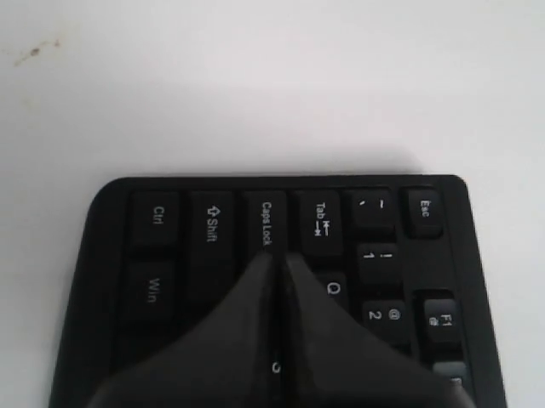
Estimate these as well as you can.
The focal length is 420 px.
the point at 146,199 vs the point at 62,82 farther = point at 62,82
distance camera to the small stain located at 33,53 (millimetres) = 183
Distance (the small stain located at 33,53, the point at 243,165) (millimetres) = 103
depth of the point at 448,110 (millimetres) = 191
